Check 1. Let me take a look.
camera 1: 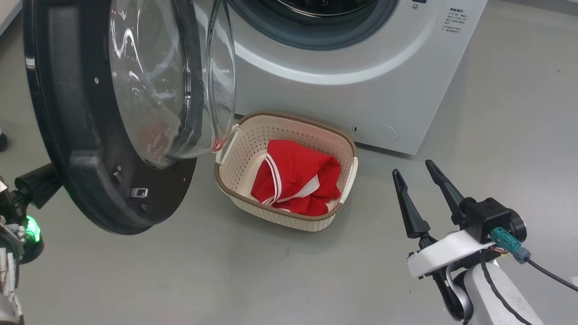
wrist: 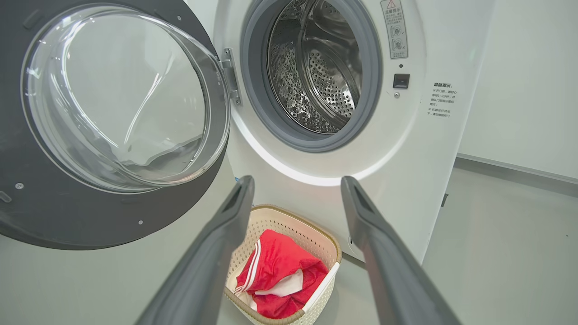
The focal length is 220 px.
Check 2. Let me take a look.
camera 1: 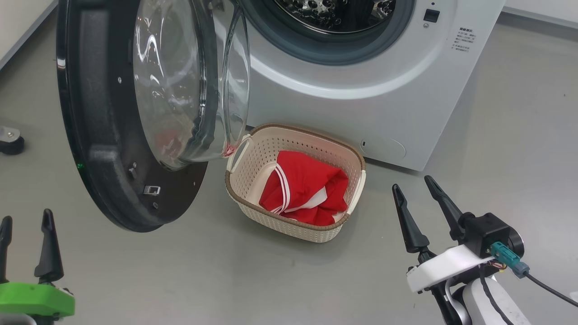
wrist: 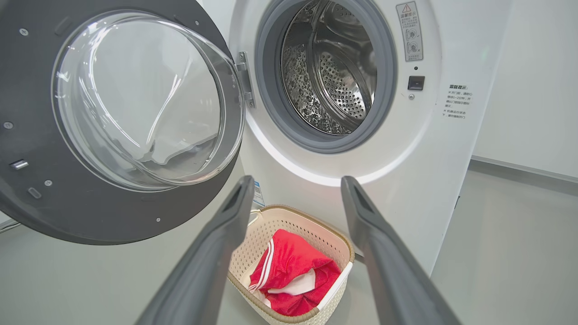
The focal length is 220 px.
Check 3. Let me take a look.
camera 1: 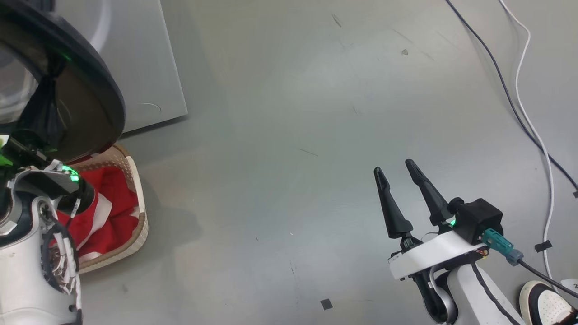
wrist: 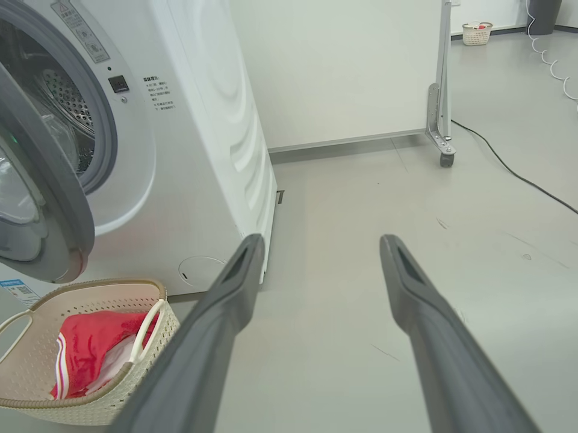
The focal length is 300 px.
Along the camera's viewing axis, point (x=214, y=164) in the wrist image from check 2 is 0.451 m out.
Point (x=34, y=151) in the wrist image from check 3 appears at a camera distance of 0.313 m.
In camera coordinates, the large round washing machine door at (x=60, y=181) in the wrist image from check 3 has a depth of 0.339 m.
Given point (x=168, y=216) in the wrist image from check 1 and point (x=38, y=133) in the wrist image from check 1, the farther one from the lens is point (x=168, y=216) in the wrist image from check 1.
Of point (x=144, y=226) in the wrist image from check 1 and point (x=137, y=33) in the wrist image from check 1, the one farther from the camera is point (x=144, y=226) in the wrist image from check 1.
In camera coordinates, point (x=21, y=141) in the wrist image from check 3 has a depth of 0.304 m.
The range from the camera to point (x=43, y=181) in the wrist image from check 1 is 0.269 m.
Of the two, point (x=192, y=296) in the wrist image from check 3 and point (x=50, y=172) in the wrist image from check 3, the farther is point (x=192, y=296) in the wrist image from check 3.
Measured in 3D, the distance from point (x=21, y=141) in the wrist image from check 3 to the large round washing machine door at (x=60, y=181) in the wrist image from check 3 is 0.051 m.
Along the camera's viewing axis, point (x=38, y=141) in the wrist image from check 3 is 0.314 m out.
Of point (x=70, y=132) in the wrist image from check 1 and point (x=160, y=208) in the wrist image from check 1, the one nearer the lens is point (x=70, y=132) in the wrist image from check 1.
